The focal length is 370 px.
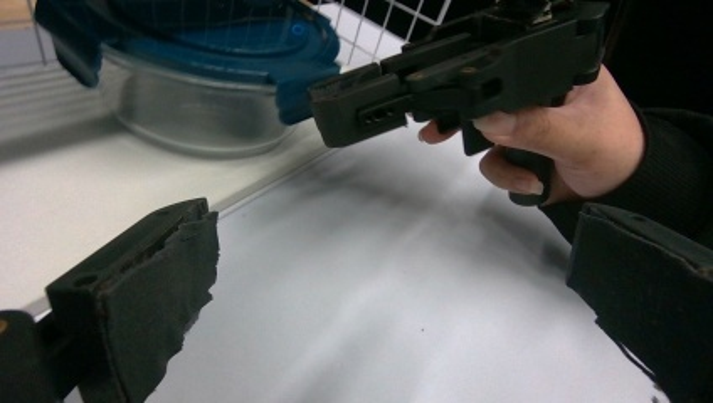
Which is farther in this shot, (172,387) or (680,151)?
(680,151)

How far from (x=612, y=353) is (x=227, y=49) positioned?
0.950 feet

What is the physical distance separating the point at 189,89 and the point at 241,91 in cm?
2.6

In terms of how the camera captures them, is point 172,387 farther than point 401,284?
No

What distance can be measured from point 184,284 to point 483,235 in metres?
0.243

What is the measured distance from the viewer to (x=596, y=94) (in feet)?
0.634

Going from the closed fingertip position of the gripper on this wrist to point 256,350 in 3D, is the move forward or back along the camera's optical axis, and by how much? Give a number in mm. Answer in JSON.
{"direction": "forward", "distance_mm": 51}

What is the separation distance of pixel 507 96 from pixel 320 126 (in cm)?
8.2

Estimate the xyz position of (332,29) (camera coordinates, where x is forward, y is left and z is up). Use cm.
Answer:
(23.8, 1.6, 11.3)

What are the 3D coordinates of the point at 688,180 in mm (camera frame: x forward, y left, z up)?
(215, -197, 13)

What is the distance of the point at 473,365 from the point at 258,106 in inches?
7.17

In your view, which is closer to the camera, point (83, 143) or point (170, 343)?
point (170, 343)

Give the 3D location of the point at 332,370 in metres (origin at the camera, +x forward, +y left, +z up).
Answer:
(0.169, 0.011, -0.078)

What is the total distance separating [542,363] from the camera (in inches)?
8.18

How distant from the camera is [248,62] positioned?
0.182m

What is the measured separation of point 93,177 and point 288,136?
4.65 inches

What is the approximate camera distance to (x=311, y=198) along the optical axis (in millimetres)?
245

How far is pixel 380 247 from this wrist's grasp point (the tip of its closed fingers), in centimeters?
12.2

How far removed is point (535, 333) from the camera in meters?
0.222

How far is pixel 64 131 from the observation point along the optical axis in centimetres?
20.0

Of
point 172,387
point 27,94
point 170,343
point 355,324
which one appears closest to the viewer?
point 170,343

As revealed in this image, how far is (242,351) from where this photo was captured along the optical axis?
0.163 meters

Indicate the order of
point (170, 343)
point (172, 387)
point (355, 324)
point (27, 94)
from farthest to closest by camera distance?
point (27, 94)
point (355, 324)
point (172, 387)
point (170, 343)

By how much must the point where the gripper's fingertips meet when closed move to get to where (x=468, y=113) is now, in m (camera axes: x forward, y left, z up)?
(0.041, -0.038, 0.045)

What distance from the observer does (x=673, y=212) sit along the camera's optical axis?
8.60 inches

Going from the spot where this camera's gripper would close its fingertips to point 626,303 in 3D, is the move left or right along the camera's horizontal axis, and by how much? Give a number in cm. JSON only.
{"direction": "right", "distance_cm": 4.8}

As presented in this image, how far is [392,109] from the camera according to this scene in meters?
0.168
